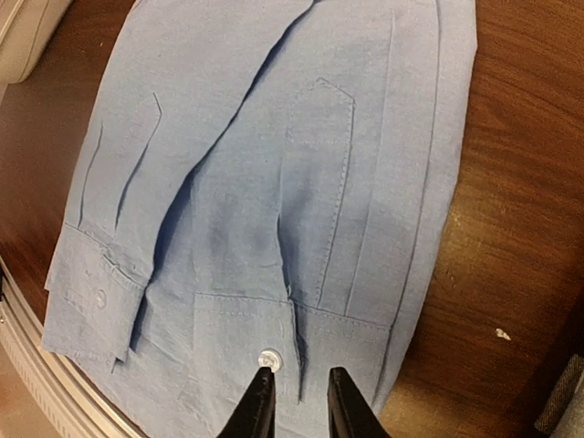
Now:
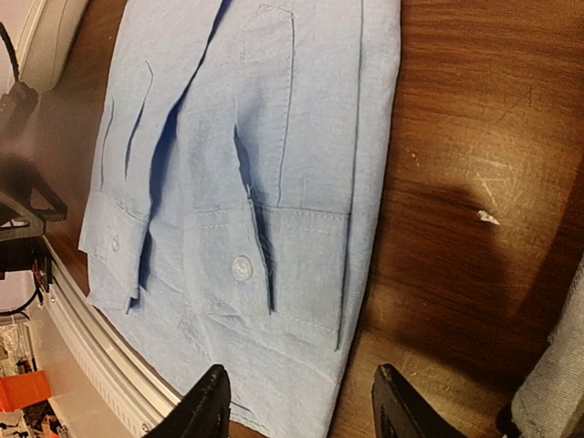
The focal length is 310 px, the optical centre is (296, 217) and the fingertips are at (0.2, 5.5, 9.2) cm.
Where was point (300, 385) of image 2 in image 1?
out of view
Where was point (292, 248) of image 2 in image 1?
[330, 350]
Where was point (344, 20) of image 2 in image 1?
[414, 130]
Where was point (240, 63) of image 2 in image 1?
[285, 140]
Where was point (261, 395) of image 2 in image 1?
out of view
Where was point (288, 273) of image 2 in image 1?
[322, 371]
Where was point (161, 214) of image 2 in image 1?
[163, 280]
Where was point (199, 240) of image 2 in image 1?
[218, 325]
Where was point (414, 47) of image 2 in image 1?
[469, 172]
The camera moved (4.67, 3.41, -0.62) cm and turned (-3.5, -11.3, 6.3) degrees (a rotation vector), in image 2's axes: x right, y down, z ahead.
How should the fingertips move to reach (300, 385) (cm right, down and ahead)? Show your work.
Match in image 1: out of view, so can't triangulate
Estimated depth ≈ 13.2 cm
Right of the camera ≈ 0.2 cm
Down from the camera ≈ 8.0 cm
Offset = (right, down, depth) − fingertips = (0.2, 8.0, 13.2) − (0.2, 5.5, 9.2) = (0.0, 2.5, 4.0) cm
If I closed now, would that point be between the fingertips? no
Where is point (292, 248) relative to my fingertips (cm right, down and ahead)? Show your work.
Match in image 1: (330, 350)
Lens distortion: small
Without the rotation = (330, 350) rotated by (3.5, 11.3, -6.3) degrees = (406, 326)
Shift in x = 406 − 292 = 114 px
Pixels from centre = 406 − 296 = 110 px
Depth = (focal length × move right − pixels from centre × move ahead) ÷ shift = (310 × 4.67 − 110 × (-0.62)) ÷ 114 = (1447.7 − (-68.2)) ÷ 114 = 1515.9 ÷ 114 = 13.3 cm
Right of the camera = (x − centre x) × depth ÷ focal length = (292 − 296) × 13.3 ÷ 310 = -0.2 cm
Down from the camera = (y − centre y) × depth ÷ focal length = (248 − 217) × 13.3 ÷ 310 = 1.3 cm
Offset = (right, down, depth) − fingertips = (-0.2, 1.3, 13.3) − (0.2, 5.5, 9.2) = (-0.4, -4.2, 4.1) cm
If I closed now, would that point be between the fingertips? no
